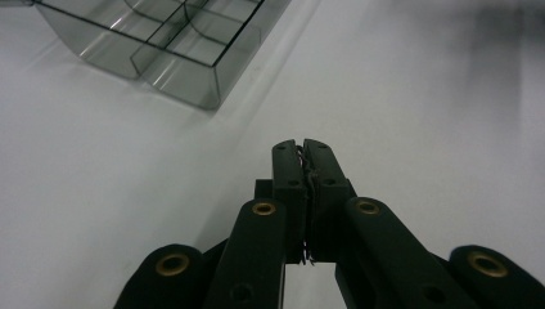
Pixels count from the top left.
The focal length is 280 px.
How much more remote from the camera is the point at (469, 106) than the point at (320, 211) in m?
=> 0.125 meters
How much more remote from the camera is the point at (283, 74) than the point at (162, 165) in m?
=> 0.039 meters
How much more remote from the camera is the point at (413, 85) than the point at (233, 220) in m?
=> 0.054 meters
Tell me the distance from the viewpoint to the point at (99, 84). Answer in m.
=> 0.195 meters
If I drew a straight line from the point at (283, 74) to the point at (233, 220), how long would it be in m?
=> 0.114 meters
